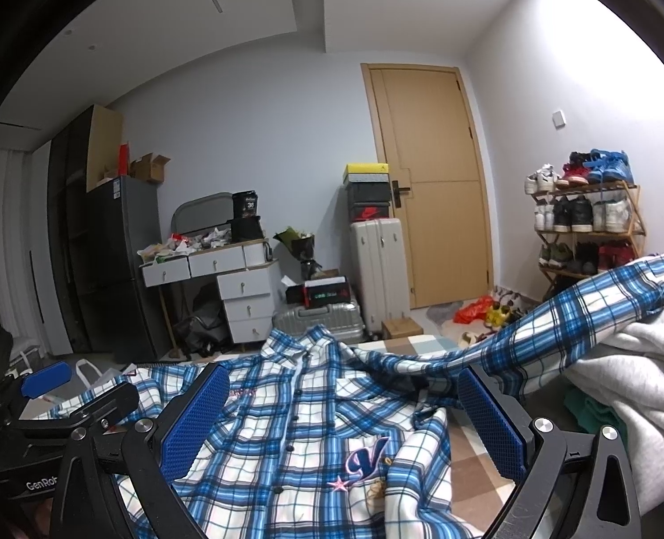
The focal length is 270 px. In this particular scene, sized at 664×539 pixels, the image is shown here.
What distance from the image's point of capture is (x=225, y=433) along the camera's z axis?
1.138ft

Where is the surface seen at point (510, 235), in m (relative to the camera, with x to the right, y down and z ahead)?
(1.358, -0.277, 1.769)

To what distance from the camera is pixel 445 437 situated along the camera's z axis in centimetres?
26.4

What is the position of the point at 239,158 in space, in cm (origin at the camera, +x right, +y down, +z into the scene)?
(-70.7, -85.1, 189.7)

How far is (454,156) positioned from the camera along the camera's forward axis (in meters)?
1.901

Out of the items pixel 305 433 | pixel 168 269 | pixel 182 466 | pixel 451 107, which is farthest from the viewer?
pixel 451 107

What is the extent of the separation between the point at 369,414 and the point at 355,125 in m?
2.004

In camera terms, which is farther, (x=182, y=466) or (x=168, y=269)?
(x=168, y=269)

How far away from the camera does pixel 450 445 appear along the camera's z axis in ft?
0.902

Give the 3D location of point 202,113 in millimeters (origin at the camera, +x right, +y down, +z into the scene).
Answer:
(-1092, -1314, 1837)

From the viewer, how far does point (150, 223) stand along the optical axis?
1.777 meters

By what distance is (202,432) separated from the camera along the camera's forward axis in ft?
0.266

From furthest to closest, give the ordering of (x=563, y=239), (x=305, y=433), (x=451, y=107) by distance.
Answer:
(x=451, y=107) → (x=563, y=239) → (x=305, y=433)

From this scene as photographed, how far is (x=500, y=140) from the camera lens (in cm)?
163.9

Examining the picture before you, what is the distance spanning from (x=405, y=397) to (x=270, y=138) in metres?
2.001

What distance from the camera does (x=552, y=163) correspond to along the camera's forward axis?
1.147 m

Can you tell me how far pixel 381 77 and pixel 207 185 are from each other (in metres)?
1.639

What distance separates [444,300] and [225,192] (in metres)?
1.878

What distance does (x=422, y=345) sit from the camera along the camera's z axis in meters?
0.588

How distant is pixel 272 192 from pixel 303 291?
891 mm

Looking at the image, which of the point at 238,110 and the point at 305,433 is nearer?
the point at 305,433

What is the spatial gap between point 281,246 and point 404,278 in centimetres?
85.6

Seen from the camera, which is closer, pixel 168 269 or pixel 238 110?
pixel 168 269
